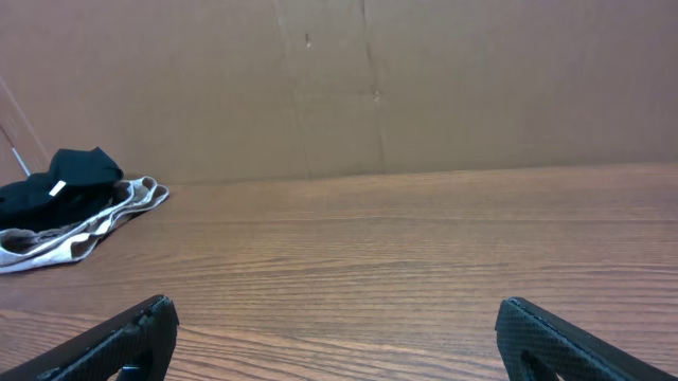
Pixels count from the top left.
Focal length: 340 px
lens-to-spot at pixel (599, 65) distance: 50.0 cm
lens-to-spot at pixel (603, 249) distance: 36.8 cm
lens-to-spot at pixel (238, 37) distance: 59.8 cm
